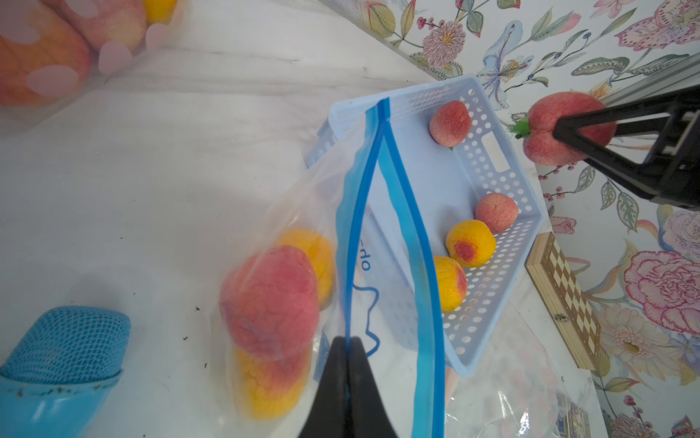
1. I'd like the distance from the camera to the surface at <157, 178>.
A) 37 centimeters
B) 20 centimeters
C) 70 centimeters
B)
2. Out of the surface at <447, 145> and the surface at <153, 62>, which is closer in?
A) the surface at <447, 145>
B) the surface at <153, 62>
B)
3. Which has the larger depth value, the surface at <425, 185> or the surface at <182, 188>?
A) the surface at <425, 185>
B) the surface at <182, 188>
A)
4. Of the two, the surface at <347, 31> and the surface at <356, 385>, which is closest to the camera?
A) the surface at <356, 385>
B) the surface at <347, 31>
A)
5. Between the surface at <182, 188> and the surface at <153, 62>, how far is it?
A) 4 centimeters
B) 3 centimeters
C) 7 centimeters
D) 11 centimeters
D)
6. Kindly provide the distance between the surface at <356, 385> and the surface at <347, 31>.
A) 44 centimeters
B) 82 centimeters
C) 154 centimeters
A)
